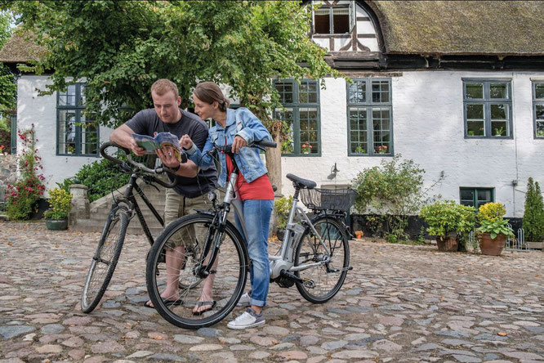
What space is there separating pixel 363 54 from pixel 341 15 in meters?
1.66

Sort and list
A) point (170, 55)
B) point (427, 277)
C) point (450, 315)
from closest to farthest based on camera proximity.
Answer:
point (450, 315)
point (427, 277)
point (170, 55)

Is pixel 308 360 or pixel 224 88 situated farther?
pixel 224 88

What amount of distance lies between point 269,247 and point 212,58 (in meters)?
3.95

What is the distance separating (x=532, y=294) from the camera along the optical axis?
5.00m

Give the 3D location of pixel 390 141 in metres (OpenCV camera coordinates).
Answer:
(3.48, -1.17, 13.32)

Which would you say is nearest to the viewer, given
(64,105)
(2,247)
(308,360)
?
(308,360)

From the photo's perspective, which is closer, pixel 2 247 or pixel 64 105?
pixel 2 247

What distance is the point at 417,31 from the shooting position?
13.4 metres

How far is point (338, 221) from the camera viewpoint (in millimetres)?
4258

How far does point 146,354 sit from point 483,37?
1393cm

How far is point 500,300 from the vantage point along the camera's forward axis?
4.59m

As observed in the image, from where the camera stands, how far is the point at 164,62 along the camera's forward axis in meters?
9.66

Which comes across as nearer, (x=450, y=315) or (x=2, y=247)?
(x=450, y=315)

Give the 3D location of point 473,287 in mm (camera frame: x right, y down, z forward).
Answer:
(2349, 1234, 5277)

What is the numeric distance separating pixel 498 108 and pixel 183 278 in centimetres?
1314

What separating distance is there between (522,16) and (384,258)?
1094 centimetres

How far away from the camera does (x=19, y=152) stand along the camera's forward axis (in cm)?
1378

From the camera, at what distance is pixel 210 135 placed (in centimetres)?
341

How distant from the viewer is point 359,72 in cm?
1345

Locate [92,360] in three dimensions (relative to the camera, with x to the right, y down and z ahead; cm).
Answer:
(-98, 98, 248)

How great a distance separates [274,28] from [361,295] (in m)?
7.67

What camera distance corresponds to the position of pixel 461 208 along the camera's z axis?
32.2 feet
